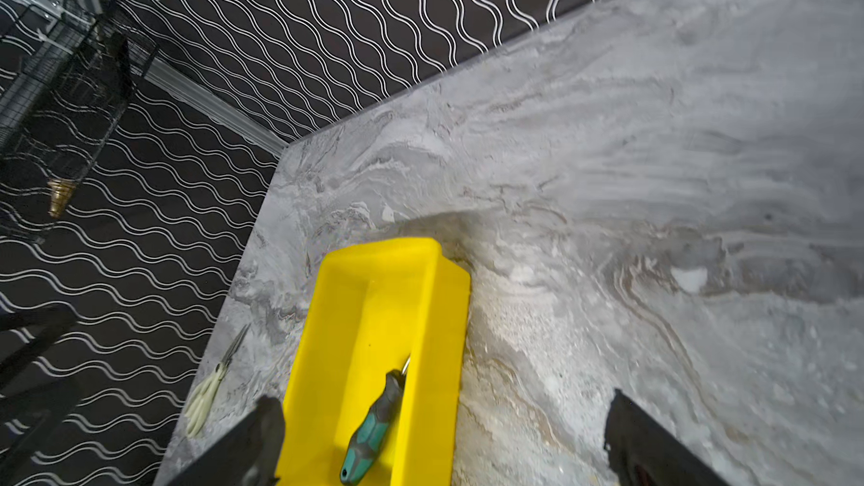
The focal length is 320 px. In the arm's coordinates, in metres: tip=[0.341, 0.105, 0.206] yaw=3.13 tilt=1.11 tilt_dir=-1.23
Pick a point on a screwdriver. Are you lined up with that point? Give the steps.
Screwdriver: pixel (372, 426)
Where the gripper would land if lowered vertically: (602, 425)
Gap right in the picture ≈ -0.203 m
Gap up in the picture ≈ 0.004 m
Picture right, in the arm's axes = (cos(yaw), sin(yaw)) = (cos(3.13), sin(3.13)) = (-1.000, 0.012)
Picture up, in the arm's axes = (-sin(yaw), cos(yaw)) = (-0.012, -1.000)
Move = gap right · picture right + gap up · picture up = -0.203 · (-1.000, 0.012) + 0.004 · (-0.012, -1.000) = (0.203, -0.006) m
New position = tip + move = (0.341, 0.105) + (0.203, -0.006) = (0.544, 0.099) m
Distance to move = √(0.203² + (-0.006)²) = 0.203 m
Lined up (within 0.02 m)? 0.203 ≥ 0.02, so no
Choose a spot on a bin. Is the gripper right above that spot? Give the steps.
Bin: pixel (360, 309)
Where the gripper would land if lowered vertically: (602, 425)
Gap right in the picture ≈ -0.262 m
Gap up in the picture ≈ 0.127 m
Picture right, in the arm's axes = (cos(yaw), sin(yaw)) = (cos(3.13), sin(3.13)) = (-1.000, 0.012)
Picture up, in the arm's axes = (-sin(yaw), cos(yaw)) = (-0.012, -1.000)
Move = gap right · picture right + gap up · picture up = -0.262 · (-1.000, 0.012) + 0.127 · (-0.012, -1.000) = (0.260, -0.130) m
New position = tip + move = (0.341, 0.105) + (0.260, -0.130) = (0.601, -0.025) m
Distance to move = √(0.260² + (-0.130)²) = 0.291 m
Lined up (within 0.02 m)? 0.291 ≥ 0.02, so no
